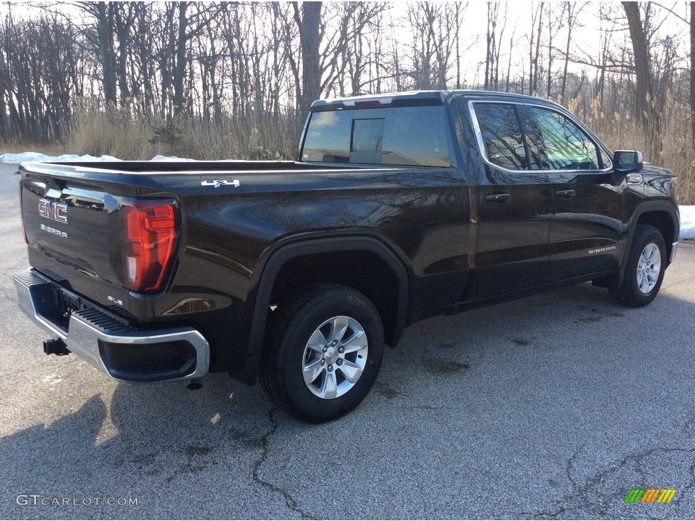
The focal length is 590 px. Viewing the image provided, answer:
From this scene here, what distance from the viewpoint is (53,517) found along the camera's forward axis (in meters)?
2.51

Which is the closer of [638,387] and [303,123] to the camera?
[638,387]

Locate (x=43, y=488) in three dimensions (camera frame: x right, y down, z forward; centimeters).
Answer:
(-140, 105, 271)

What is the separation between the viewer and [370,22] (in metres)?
23.9

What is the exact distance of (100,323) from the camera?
9.21 ft

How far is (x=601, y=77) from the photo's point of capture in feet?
74.1

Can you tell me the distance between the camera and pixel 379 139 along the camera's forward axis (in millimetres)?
4430

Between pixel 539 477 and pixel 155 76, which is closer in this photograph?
pixel 539 477

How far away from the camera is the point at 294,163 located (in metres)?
5.21

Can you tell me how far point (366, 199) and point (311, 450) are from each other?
140cm

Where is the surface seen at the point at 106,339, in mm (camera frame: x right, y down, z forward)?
(-1085, 357, 2658)

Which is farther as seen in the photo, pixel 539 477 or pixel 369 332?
pixel 369 332

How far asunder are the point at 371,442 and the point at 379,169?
1553mm

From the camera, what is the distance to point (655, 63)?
1400cm

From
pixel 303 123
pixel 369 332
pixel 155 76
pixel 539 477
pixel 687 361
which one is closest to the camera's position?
pixel 539 477

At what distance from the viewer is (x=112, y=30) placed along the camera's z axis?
26203mm

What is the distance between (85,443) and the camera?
310cm

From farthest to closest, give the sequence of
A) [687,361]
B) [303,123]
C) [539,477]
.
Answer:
[303,123] > [687,361] > [539,477]

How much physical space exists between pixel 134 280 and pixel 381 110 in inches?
95.8

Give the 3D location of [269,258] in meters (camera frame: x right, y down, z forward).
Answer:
(-0.40, -0.01, 2.99)

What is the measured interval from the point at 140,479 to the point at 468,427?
1.75 m

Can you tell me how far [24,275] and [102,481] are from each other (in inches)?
61.5

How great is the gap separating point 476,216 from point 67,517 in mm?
2858
